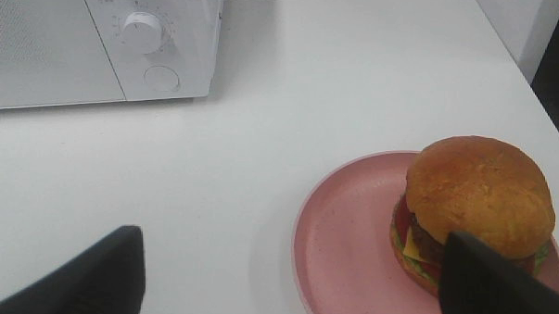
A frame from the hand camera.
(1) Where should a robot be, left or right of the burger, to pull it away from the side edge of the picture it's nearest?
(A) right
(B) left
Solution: B
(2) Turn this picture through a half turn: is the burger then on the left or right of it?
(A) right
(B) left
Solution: B
